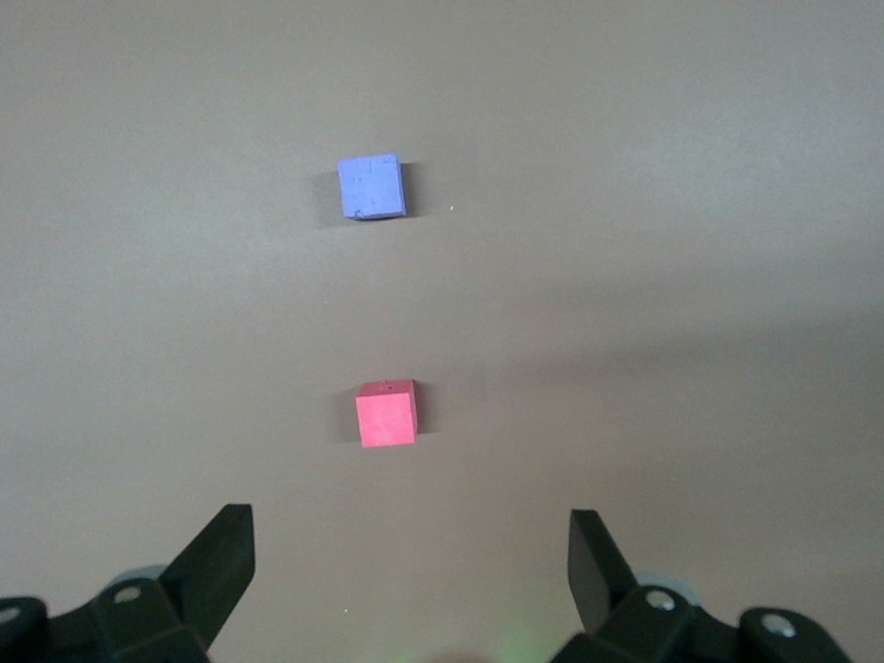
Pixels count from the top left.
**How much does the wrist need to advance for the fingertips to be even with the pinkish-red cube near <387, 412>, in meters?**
Approx. 0.424 meters.

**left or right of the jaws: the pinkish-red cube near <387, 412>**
Left.

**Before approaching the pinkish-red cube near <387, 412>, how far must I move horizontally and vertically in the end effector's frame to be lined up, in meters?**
0.055 meters to the left, 0.058 meters down.

